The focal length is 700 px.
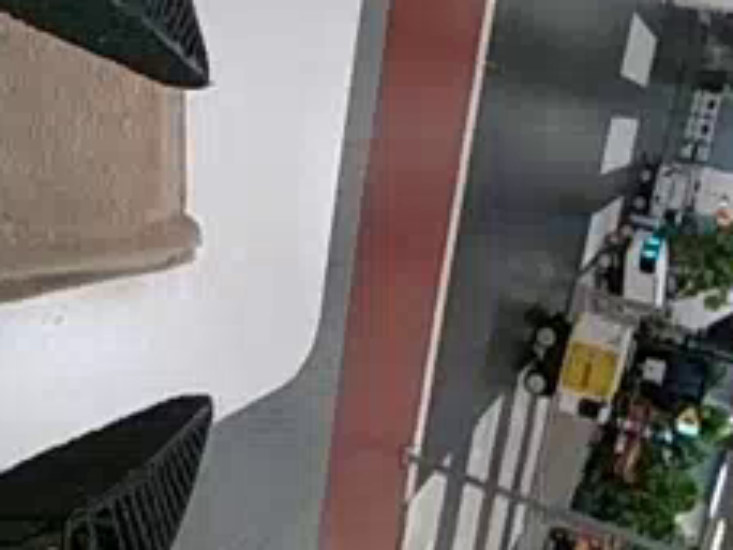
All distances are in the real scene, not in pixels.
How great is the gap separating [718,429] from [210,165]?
1325.5cm

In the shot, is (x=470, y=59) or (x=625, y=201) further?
(x=625, y=201)

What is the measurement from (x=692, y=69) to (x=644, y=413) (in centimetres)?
630.3

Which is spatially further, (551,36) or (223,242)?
(551,36)

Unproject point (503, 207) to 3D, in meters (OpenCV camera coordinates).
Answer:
(0.771, -0.380, 3.841)

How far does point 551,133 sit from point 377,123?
229.7cm

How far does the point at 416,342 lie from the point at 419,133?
3.267 feet

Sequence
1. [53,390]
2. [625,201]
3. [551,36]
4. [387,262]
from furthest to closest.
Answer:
1. [625,201]
2. [551,36]
3. [387,262]
4. [53,390]

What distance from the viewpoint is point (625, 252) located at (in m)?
7.312

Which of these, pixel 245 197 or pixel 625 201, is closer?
pixel 245 197

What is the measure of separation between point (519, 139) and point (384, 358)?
1.590 metres

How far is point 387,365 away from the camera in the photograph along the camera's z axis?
3.060 metres

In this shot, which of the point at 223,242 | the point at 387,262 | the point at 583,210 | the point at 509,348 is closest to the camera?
the point at 223,242

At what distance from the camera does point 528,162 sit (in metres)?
4.059

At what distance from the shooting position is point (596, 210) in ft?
21.415

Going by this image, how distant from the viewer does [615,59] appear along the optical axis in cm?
563.9

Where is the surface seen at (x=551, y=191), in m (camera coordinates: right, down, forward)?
(1.306, -0.590, 4.772)

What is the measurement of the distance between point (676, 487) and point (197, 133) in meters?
10.775

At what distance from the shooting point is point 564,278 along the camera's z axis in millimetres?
5913

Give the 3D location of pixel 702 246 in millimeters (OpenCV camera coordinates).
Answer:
(4278, -360, 8355)

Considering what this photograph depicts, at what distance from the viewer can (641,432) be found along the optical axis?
462.45 inches

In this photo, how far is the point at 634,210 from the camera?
882.5 cm

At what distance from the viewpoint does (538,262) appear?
4866 mm
